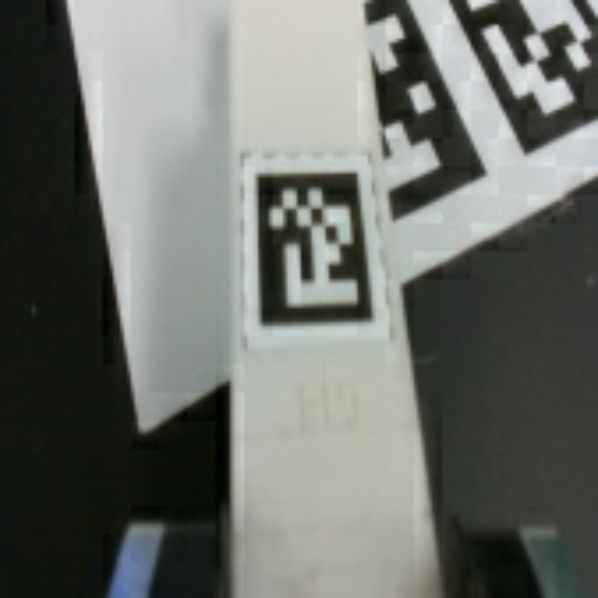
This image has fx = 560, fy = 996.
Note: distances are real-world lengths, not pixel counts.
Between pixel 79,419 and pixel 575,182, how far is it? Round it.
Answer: 13 cm
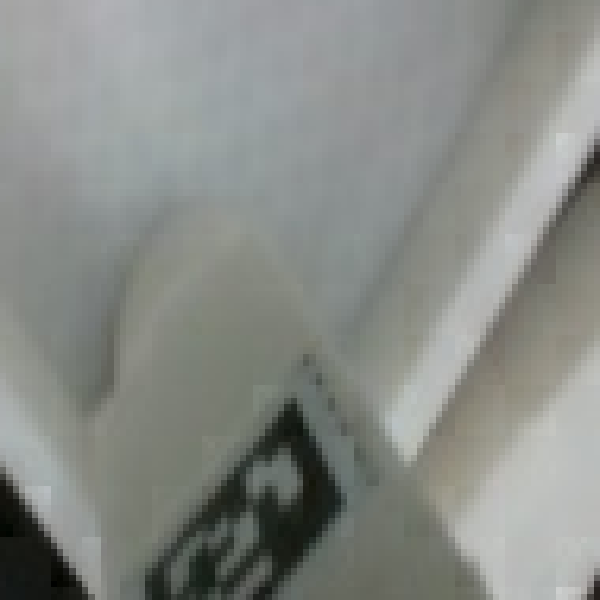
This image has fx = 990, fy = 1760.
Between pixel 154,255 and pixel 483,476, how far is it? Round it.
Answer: 6 cm
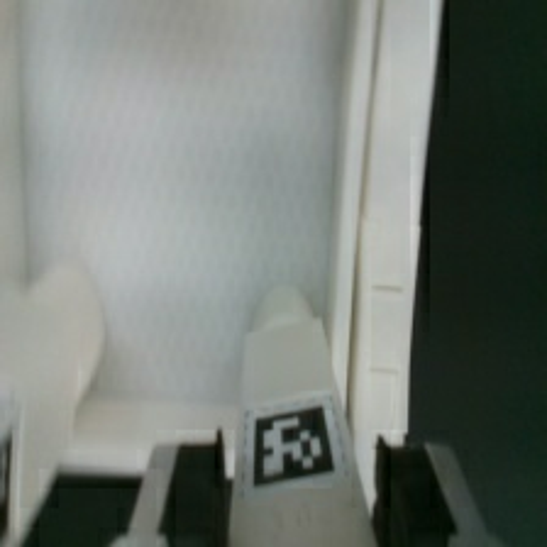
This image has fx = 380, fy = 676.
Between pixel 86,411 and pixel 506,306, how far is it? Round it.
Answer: 20 cm
